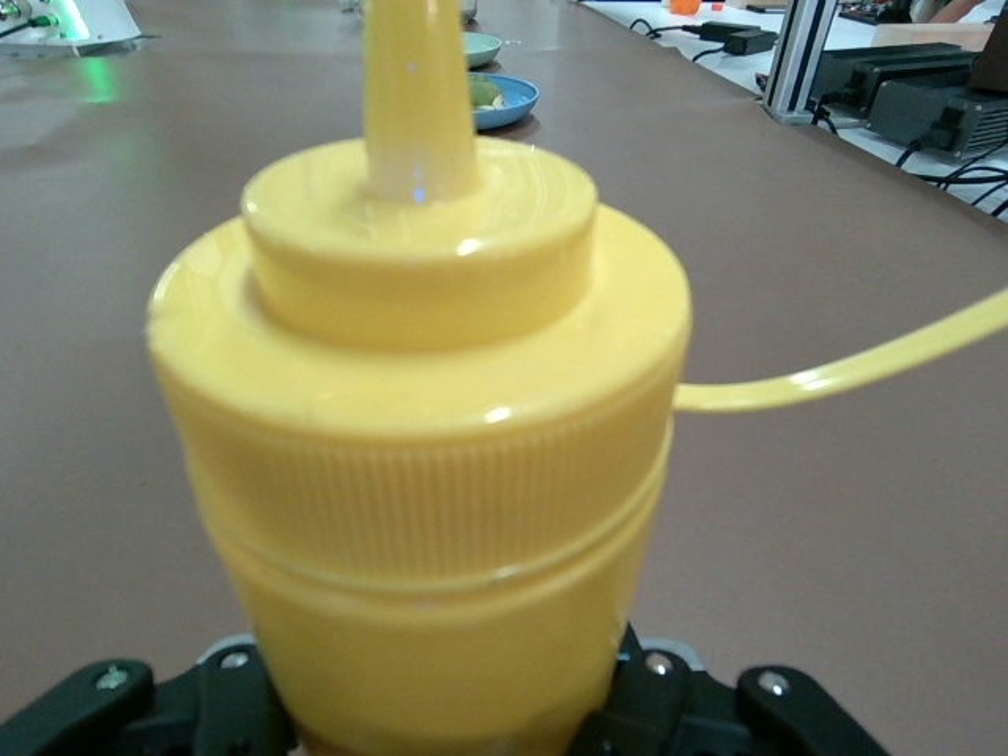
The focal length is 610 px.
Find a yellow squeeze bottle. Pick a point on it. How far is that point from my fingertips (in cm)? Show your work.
Where the fingertips would meet: pixel (467, 602), depth: about 16.4 cm
Yellow squeeze bottle: pixel (418, 361), depth: about 6.4 cm
Forward = object depth - fingertip depth = 6.4 - 16.4 = -10.0 cm
Right of the fingertips: about 0.1 cm
Down from the fingertips: about -6.2 cm
Distance = sqrt(forward^2 + right^2 + down^2) = sqrt((-10.0)^2 + 0.1^2 + (-6.2)^2) = 11.8 cm
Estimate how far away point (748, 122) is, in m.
0.718
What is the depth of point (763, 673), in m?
0.105
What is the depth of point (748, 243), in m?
0.452
